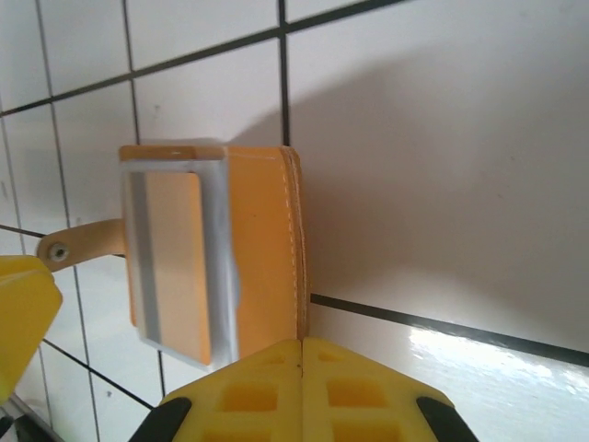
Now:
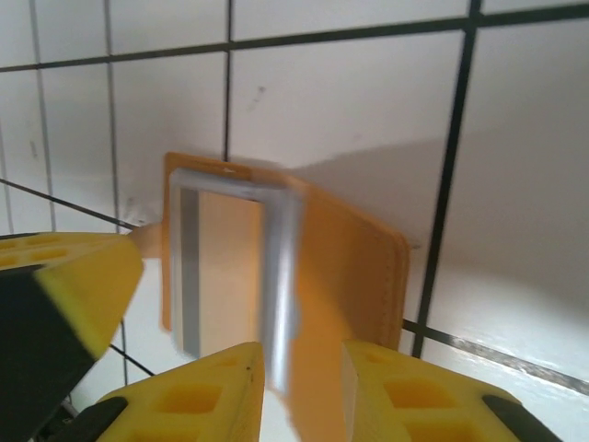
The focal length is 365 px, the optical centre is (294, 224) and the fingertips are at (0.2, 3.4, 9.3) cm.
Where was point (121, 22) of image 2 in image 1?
[56, 65]
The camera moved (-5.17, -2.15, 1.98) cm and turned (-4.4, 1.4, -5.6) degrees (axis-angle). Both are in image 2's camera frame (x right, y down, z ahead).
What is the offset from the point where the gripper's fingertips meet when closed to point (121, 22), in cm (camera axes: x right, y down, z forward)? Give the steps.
Match in image 1: (56, 65)
Lens distortion: small
With the camera's turn undone = (56, 65) rotated by (4.4, -1.4, 5.6) degrees = (52, 3)
Shift in x = 52 − 121 = -69 px
Pixels from centre = 52 − 294 = -242 px
Depth = (focal length × move right − pixels from centre × move ahead) / shift = (365 × (-5.17) − (-242) × 1.98) / (-69) = (-1887.05 − (-479.16)) / (-69) = -1407.89 / (-69) = 20.4 cm
Right of the camera ≈ -9.8 cm
Down from the camera ≈ -11.5 cm
From the fingertips = (right, down, depth) − fingertips = (-9.8, -11.5, 20.4) − (0.2, 3.4, 9.3) = (-10.0, -14.9, 11.1) cm
If I closed now, would that point be between the fingertips? no
